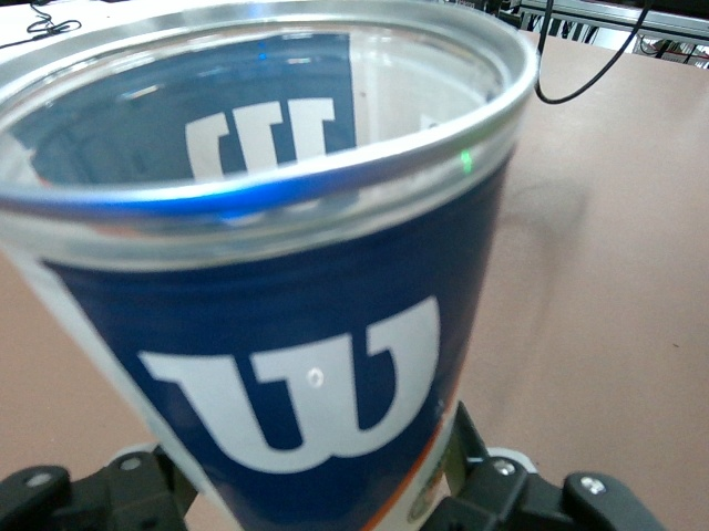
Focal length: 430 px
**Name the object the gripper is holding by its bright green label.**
The label on the clear container in the gripper is mostly dark blue, not bright green.

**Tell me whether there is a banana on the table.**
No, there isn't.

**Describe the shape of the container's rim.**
The rim is round, appearing as an oval from this angle.

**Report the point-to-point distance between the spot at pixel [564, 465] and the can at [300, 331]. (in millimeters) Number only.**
226

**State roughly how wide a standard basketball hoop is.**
A standard basketball hoop is about 18 inches (46 cm) in diameter.

